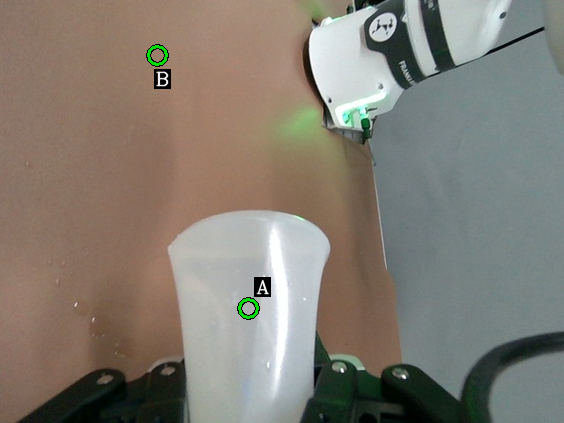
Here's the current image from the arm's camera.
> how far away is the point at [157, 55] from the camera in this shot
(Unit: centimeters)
approx. 29.3 cm
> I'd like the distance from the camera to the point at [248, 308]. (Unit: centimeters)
approx. 11.5 cm
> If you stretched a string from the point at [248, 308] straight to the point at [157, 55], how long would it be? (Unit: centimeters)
approx. 26.4 cm
